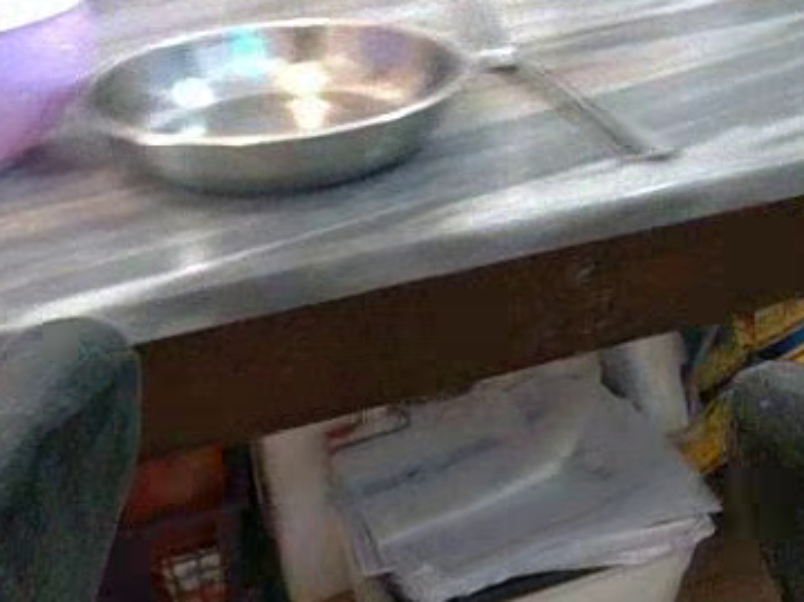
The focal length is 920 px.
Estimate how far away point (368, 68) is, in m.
0.419
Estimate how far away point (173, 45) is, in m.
0.403
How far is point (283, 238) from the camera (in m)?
0.317
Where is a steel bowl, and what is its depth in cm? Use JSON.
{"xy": [307, 101], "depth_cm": 41.3}
